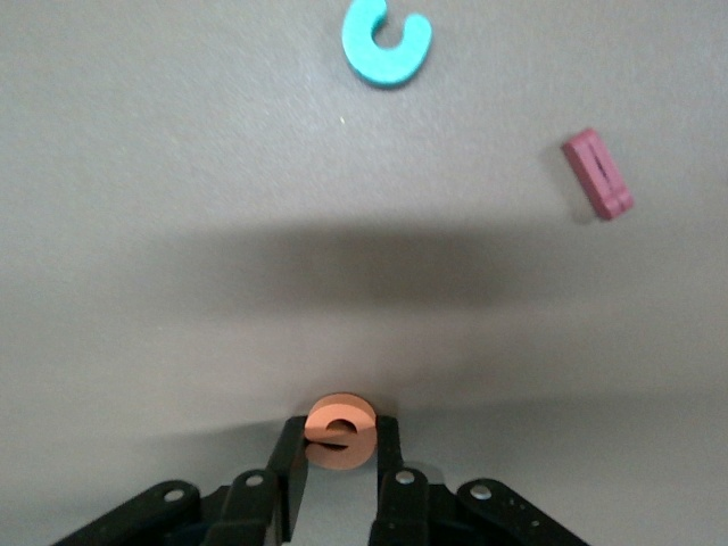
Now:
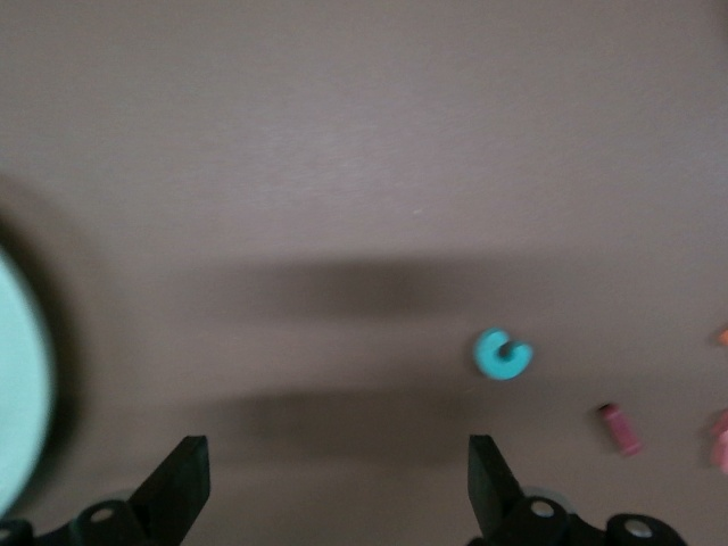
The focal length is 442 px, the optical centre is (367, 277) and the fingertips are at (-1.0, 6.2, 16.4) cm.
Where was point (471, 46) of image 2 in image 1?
out of view
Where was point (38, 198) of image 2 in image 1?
out of view
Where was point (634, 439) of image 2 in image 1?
[621, 186]
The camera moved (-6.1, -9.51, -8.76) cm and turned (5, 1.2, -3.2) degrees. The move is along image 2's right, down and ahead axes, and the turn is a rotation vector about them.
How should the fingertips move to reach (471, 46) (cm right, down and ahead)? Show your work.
Same point in image 1: out of view, so can't triangulate
Estimated depth ≈ 20.4 cm
Right of the camera = (x - centre x) × depth / focal length = (471 - 367) × 20.4 / 442 = 4.8 cm
Down from the camera = (y - centre y) × depth / focal length = (46 - 277) × 20.4 / 442 = -10.7 cm
Offset = (right, down, depth) - fingertips = (4.8, -10.7, 20.4) - (-1.0, 6.2, 16.4) = (5.8, -16.9, 4.0) cm
Between the fingers? no
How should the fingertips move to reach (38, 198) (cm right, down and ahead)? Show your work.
Same point in image 1: out of view, so can't triangulate
Estimated depth ≈ 21.0 cm
Right of the camera ≈ -15.8 cm
Down from the camera ≈ -3.8 cm
Offset = (right, down, depth) - fingertips = (-15.8, -3.8, 21.0) - (-1.0, 6.2, 16.4) = (-14.8, -10.0, 4.6) cm
Between the fingers? no
